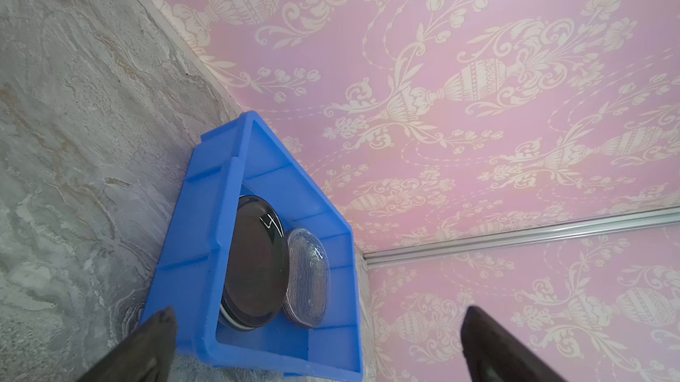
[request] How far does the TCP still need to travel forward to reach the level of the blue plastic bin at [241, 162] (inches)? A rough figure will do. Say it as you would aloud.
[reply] Eight inches
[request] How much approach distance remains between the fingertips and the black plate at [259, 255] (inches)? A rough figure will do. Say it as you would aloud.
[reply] Nine inches
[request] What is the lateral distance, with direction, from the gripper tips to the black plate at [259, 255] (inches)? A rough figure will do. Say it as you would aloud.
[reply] Three inches to the left
